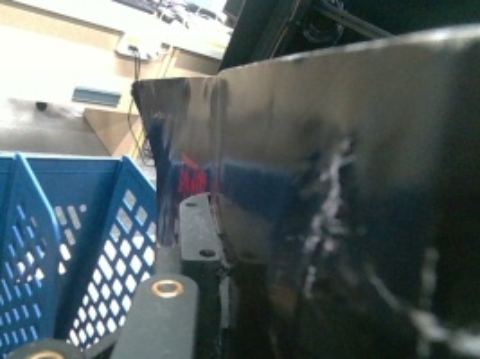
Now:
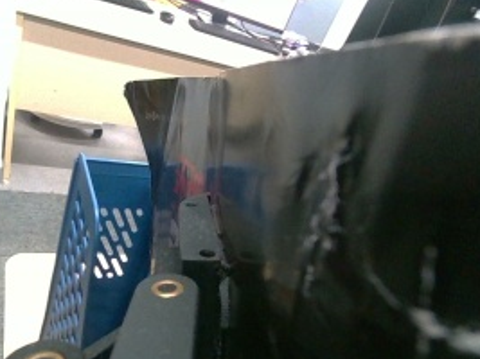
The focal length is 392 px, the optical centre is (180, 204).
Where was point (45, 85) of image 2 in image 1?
out of view
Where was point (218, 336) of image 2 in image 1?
moved
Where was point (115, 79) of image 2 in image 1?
out of view
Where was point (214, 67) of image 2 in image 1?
[80, 25]
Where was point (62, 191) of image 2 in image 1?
out of view
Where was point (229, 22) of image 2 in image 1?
out of view
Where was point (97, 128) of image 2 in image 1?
out of view
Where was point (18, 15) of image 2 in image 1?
out of view
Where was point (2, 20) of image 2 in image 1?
out of view
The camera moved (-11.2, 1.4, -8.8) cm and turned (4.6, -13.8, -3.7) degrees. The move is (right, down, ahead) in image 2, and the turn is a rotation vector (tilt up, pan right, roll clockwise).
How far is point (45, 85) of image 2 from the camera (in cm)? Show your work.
Same point in image 1: out of view, so can't triangulate
Depth ≈ 147.2 cm
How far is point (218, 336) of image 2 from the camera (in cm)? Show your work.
Same point in image 1: it moved, so can't triangulate
Depth ≈ 8.6 cm
